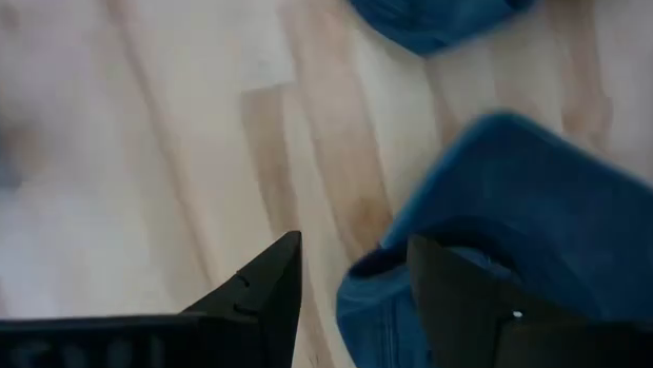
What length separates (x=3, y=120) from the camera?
248mm

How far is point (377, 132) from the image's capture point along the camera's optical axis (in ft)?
0.901

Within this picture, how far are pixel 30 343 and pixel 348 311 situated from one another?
0.246 metres

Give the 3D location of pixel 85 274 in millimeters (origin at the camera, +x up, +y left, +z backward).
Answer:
(-71, 189, -265)

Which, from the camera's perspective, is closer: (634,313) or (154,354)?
(154,354)

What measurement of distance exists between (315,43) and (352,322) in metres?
0.220

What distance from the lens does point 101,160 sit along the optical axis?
26.2 centimetres

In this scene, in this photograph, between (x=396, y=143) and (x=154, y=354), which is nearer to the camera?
(x=154, y=354)

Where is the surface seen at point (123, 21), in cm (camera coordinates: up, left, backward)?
(12.2, 15.3, -25.8)

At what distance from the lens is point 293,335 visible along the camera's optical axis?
0.301ft

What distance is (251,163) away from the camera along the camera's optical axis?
270mm

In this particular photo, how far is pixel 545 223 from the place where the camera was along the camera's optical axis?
0.273 meters

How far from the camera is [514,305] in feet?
0.206

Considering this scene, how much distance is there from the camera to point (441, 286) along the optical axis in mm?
81

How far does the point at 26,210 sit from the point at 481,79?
37.2 centimetres

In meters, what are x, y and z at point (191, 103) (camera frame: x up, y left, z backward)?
(0.062, 0.105, -0.264)

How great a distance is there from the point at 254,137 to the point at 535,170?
0.224 metres

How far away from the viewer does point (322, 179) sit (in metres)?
0.274

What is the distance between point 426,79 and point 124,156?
24.4 cm

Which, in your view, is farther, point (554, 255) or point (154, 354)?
point (554, 255)

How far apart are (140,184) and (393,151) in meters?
0.201
